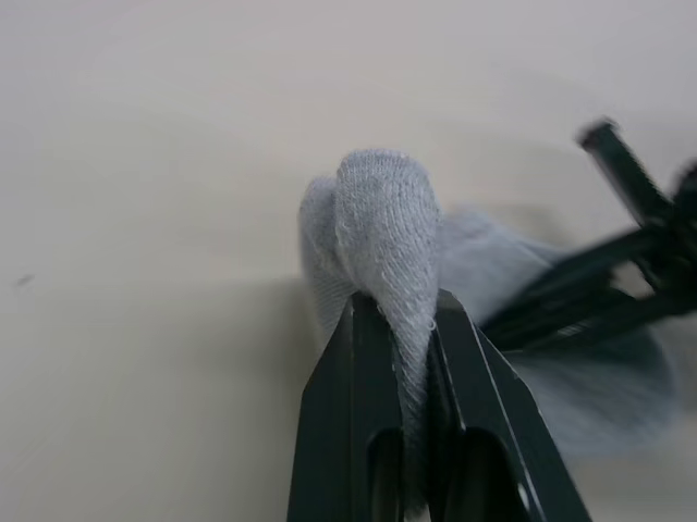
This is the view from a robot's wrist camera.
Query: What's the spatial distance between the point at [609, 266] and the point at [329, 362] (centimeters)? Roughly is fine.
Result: approx 11 centimeters
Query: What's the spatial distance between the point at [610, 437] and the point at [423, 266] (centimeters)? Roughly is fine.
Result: approx 9 centimeters
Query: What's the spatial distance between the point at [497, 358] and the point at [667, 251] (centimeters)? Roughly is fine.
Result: approx 11 centimeters
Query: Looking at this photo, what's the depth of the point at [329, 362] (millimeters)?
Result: It's roughly 64 millimeters from the lens.
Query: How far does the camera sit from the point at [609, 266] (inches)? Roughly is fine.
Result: Roughly 5 inches.
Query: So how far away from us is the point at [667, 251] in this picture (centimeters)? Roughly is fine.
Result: Roughly 14 centimeters.
